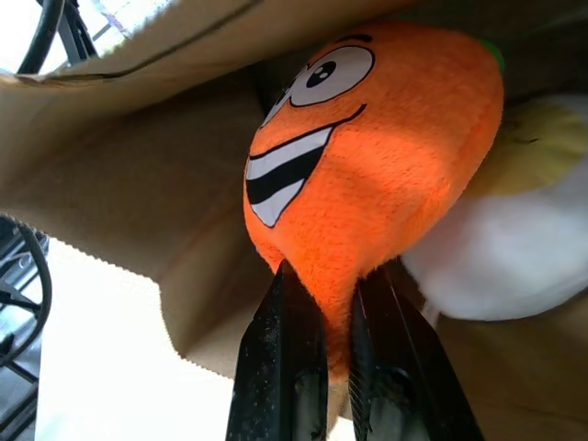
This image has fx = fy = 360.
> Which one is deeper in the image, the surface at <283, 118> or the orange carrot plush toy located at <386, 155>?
the surface at <283, 118>
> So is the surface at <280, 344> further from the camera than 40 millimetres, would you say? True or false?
true
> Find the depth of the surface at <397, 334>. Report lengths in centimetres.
6.4 centimetres
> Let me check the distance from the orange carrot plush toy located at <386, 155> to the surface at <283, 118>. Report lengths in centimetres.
3.7 centimetres
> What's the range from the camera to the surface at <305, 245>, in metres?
0.075 metres
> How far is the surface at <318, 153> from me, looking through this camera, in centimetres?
8.2 centimetres
